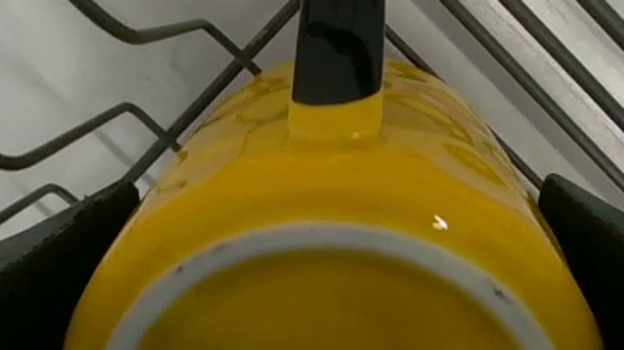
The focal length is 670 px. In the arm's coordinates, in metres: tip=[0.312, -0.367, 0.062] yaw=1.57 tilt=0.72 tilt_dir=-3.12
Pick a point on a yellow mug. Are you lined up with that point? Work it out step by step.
Yellow mug: pixel (333, 349)
Spot straight below the gripper: (332, 193)
Offset right in the picture ≈ 0.003 m
Offset up in the picture ≈ 0.001 m
Picture right, in the arm's axes = (cos(yaw), sin(yaw)) = (cos(1.57), sin(1.57)) = (0.001, 1.000)
Picture up, in the arm's axes = (-sin(yaw), cos(yaw)) = (-1.000, 0.001)
Move = offset right · picture right + offset up · picture up = 0.003 · (0.001, 1.000) + 0.001 · (-1.000, 0.001) = (-0.001, 0.003) m
Goal = tip + move = (0.312, -0.367) + (-0.001, 0.003) = (0.311, -0.364) m
Distance to move = √((-0.001)² + 0.003²) = 0.003 m
Lined up (within 0.02 m)? 0.003 < 0.02, so yes
